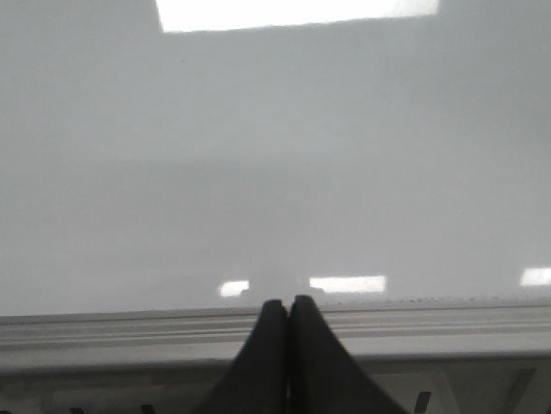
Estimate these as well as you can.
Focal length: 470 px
Relative to the camera, the spot at 540,171 sits at a depth of 0.18 metres.
The estimated depth of the spot at 158,239 from the camera is 0.18 metres.
In camera coordinates, the spot at 507,16 has a depth of 0.19 metres.
From the lens, the spot at 16,178 is about 0.18 metres away.
The spot at 467,359 and the spot at 540,171 sit about 0.08 metres from each other.
